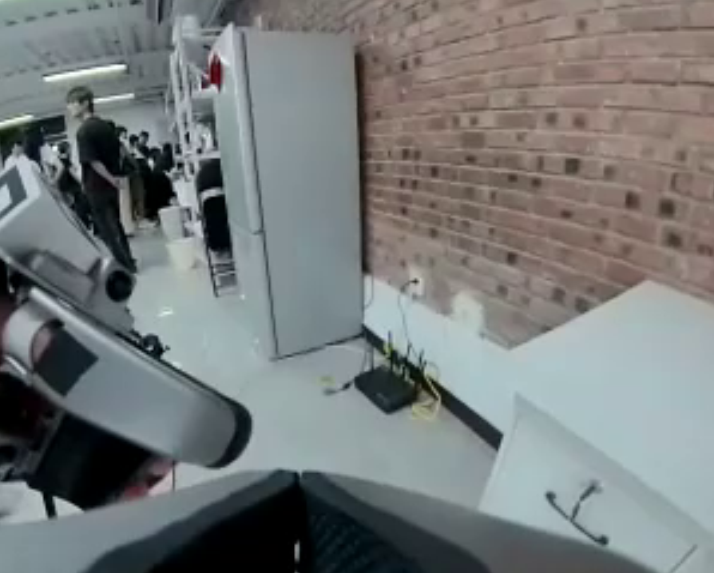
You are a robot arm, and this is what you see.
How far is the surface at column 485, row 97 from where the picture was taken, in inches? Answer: 42.5 in
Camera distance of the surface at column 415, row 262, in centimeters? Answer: 158.9 cm
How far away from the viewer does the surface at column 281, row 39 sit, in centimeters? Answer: 130.5 cm
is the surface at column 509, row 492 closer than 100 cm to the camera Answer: Yes
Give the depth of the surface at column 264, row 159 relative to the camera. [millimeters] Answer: 1436 mm
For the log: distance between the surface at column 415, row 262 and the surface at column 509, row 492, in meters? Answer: 1.120 m
